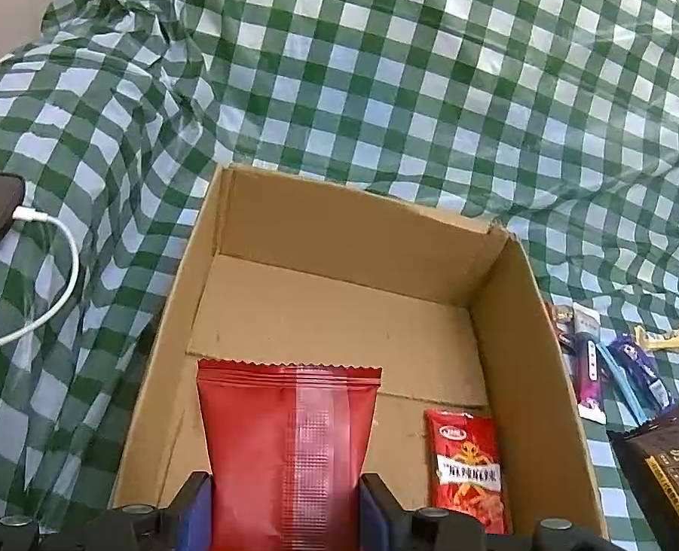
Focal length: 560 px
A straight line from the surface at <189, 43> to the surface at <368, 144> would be 10.0 inches long.
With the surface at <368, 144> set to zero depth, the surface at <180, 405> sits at -12.4 inches.
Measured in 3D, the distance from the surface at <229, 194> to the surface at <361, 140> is 10.6 inches.
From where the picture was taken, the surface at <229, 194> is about 18.8 inches away.
